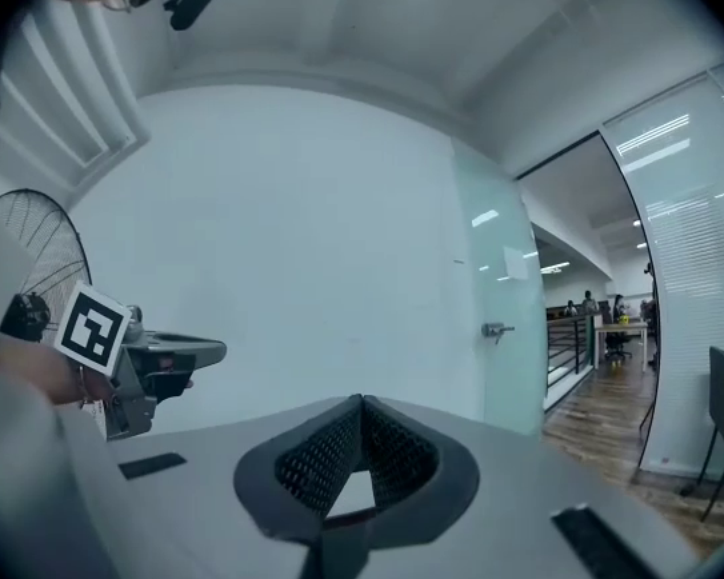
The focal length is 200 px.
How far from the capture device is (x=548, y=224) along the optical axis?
6.924ft

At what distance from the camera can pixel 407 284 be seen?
3.246 feet

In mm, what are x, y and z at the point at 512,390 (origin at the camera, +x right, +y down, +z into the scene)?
(968, 638, 1021)

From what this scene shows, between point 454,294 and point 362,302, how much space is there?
558mm

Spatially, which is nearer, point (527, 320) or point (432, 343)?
point (432, 343)

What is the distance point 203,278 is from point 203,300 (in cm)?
9.2

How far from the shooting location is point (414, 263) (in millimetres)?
1025

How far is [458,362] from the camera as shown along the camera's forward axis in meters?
1.023

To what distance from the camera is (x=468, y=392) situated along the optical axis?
1.018 meters

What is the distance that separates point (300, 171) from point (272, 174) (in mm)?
136

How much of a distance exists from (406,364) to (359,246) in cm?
60.9

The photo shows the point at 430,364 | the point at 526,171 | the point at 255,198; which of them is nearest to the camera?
the point at 255,198

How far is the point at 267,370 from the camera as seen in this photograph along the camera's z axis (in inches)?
28.30

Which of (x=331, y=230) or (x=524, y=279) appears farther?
(x=524, y=279)

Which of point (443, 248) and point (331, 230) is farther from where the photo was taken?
point (443, 248)

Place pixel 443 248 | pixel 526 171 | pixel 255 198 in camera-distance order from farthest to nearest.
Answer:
pixel 526 171 → pixel 443 248 → pixel 255 198

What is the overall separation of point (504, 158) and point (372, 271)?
6.159ft

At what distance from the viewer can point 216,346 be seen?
0.684 ft

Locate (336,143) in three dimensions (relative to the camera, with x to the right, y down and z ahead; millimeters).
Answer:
(-143, -818, 996)

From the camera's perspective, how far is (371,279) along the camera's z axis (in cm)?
93.0

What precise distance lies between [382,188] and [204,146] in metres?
0.968

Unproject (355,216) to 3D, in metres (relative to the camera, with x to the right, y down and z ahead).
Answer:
(-0.033, -0.354, 0.956)

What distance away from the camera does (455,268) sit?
1.119 metres
